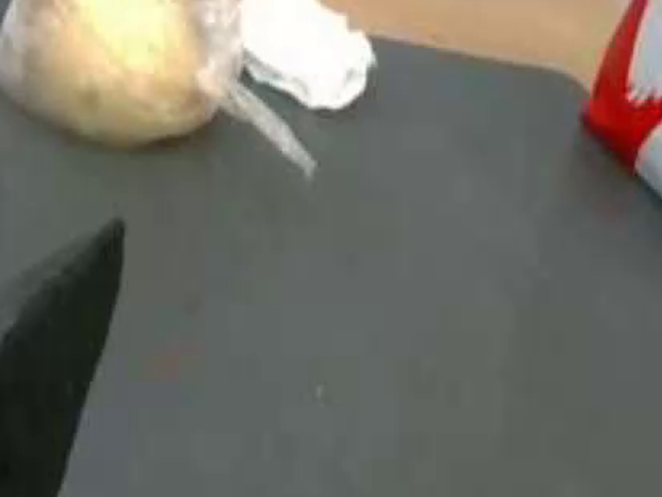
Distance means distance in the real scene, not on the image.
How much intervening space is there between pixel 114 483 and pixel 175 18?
17.7 centimetres

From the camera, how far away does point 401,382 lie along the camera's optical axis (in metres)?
0.285

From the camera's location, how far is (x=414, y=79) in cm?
50.2

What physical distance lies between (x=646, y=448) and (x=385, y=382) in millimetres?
105

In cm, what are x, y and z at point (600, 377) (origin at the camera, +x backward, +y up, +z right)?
(-32.0, -4.0, 11.2)

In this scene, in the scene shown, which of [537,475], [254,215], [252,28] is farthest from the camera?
[252,28]

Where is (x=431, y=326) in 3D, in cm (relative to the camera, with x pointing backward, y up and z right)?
(-31.5, -2.3, 4.1)

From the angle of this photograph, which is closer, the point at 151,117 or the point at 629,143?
the point at 151,117

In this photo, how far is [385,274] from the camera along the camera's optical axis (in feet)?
1.091

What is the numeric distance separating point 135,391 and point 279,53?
210mm

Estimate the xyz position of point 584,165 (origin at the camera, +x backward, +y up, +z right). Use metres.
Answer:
(-0.476, 0.038, 0.155)

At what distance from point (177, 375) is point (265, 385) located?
2.9 cm

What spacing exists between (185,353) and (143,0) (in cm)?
13.4

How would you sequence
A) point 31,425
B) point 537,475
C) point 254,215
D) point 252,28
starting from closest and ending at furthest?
point 31,425 → point 537,475 → point 254,215 → point 252,28

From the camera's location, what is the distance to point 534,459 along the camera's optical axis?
0.274 m

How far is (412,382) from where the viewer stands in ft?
0.942

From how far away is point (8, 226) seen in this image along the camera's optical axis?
288mm

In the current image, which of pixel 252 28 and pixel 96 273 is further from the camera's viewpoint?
pixel 252 28

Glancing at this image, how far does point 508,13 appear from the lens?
681mm

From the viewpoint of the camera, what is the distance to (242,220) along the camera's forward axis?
33.3 cm

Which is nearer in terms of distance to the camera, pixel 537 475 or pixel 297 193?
pixel 537 475

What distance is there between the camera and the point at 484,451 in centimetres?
27.2

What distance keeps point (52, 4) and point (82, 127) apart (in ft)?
0.129
